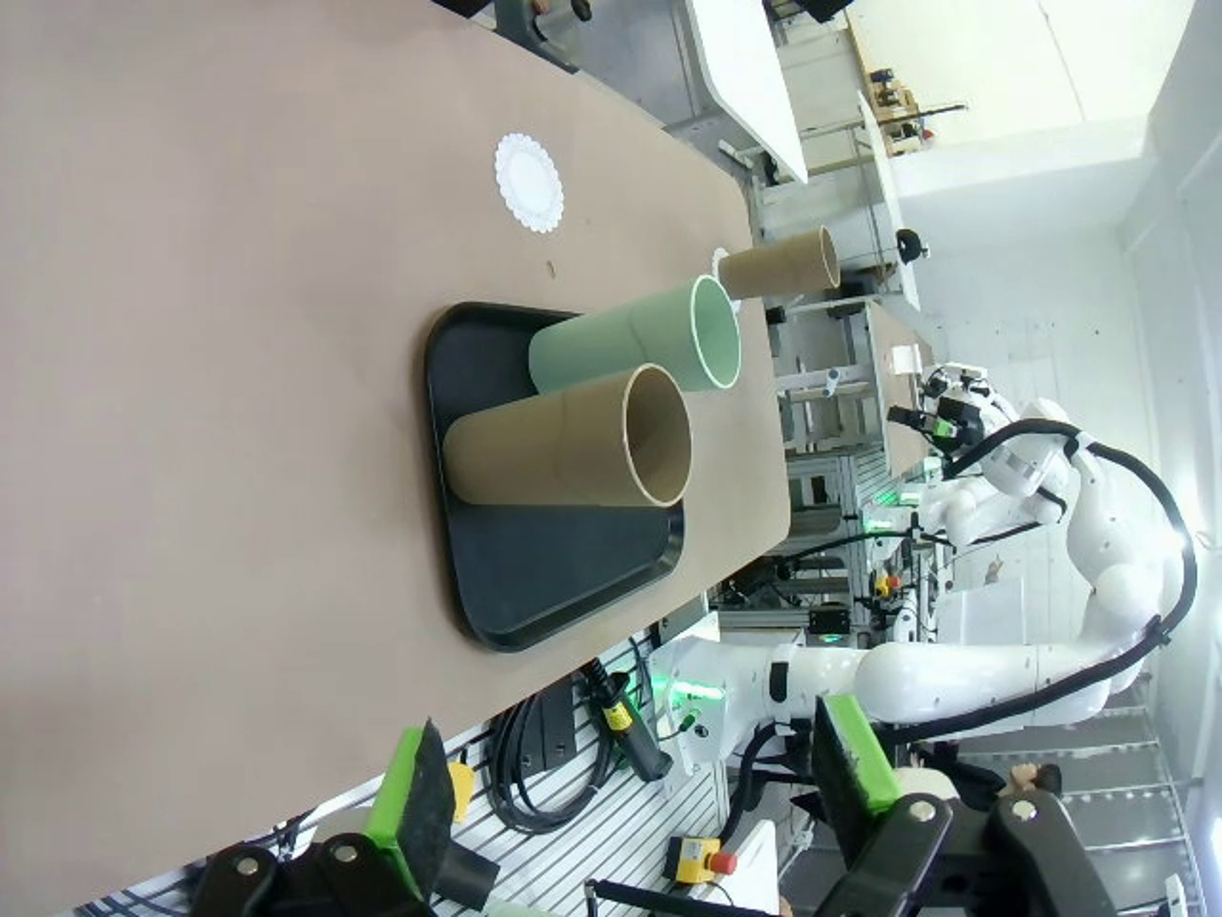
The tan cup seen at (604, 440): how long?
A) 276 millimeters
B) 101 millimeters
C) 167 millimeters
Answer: C) 167 millimeters
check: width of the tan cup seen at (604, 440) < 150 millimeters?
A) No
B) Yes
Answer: B) Yes
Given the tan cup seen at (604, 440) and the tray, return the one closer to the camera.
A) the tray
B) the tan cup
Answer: B) the tan cup
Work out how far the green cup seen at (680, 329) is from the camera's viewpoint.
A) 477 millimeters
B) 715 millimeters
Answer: A) 477 millimeters
